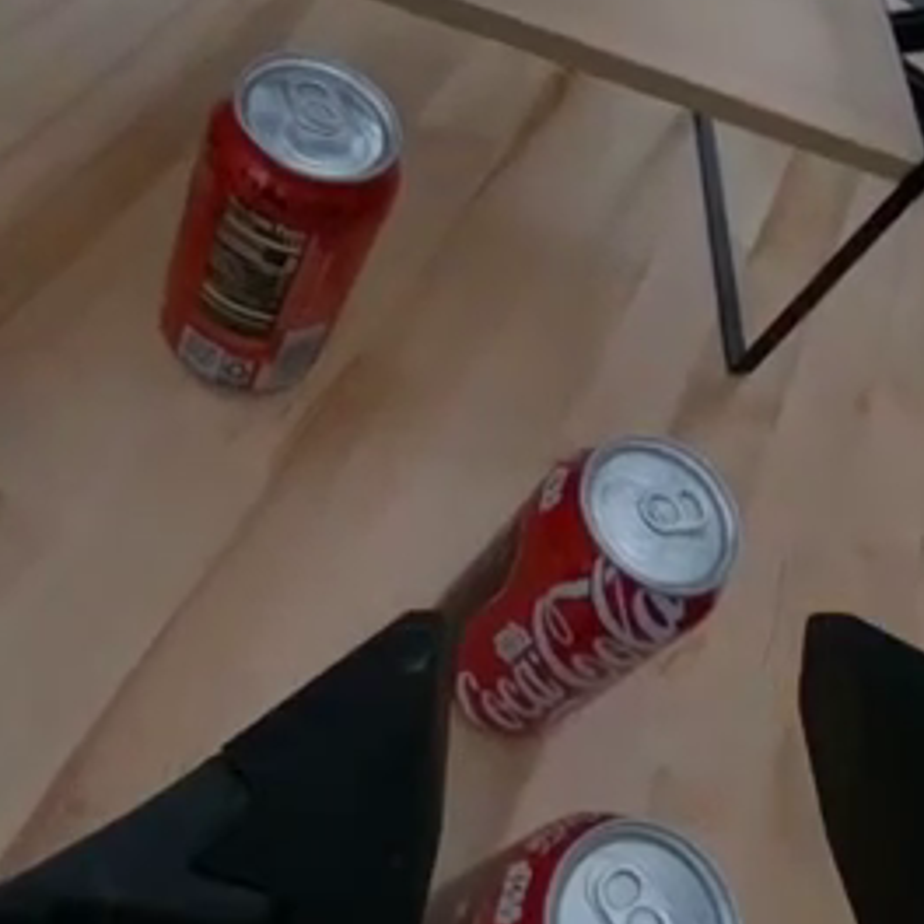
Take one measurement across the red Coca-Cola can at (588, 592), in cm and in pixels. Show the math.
Physical span ≈ 6.0 cm
Edges: (527, 500), (636, 664)
Span in the image = sqrt((636 - 527)^2 + (664 - 500)^2) = 197 px
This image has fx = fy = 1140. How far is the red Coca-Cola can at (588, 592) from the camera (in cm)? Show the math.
Distance from the camera = focal length * physical span / span in the image = 1140 * 6.0 / 197 = 34.7 cm
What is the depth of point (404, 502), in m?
0.451
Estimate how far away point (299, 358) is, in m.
0.433
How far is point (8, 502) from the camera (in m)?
0.386
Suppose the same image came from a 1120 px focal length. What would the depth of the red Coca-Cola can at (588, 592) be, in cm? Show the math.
Distance from the camera = focal length * physical span / span in the image = 1120 * 6.0 / 197 = 34.1 cm
